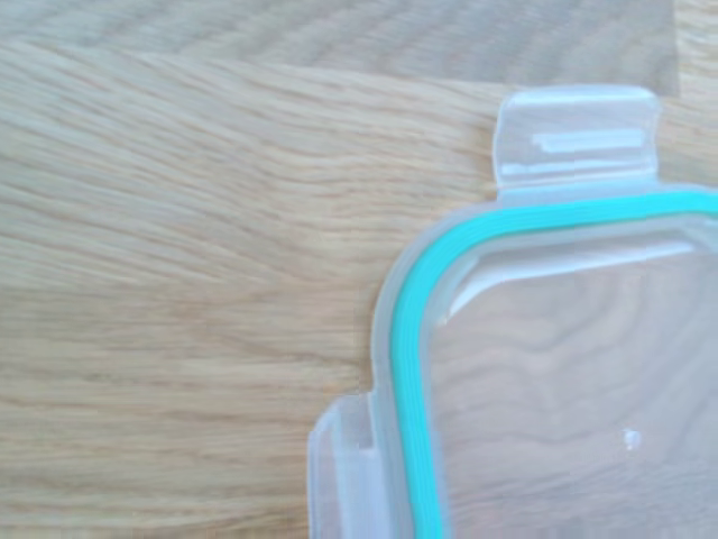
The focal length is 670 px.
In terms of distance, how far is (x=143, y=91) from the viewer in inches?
5.78

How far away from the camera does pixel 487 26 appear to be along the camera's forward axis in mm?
178

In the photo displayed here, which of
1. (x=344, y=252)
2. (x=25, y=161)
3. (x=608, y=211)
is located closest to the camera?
(x=25, y=161)

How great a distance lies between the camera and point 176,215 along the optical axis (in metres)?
0.146

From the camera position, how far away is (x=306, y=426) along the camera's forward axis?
0.152 meters

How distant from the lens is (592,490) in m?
0.176

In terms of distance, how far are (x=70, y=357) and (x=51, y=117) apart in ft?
0.163

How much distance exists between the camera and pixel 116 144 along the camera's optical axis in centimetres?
14.4

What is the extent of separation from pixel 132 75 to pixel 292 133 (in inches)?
1.42

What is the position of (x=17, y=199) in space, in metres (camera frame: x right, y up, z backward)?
(-0.071, 0.015, -0.136)

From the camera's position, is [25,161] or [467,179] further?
[467,179]

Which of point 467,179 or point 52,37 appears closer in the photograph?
point 52,37

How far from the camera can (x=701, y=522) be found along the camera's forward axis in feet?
0.614

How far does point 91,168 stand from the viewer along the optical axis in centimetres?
14.2

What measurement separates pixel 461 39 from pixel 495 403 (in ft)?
0.307

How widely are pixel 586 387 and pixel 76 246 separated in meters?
0.129

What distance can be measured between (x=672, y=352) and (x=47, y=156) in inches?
6.50

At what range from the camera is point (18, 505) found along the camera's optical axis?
0.131m

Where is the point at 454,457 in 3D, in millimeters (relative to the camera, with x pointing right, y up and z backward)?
(21, -45, -164)

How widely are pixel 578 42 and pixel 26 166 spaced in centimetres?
14.3

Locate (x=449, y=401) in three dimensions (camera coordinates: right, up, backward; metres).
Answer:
(0.020, -0.031, -0.164)

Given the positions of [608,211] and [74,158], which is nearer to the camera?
[74,158]

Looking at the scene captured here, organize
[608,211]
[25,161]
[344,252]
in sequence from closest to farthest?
[25,161] < [344,252] < [608,211]
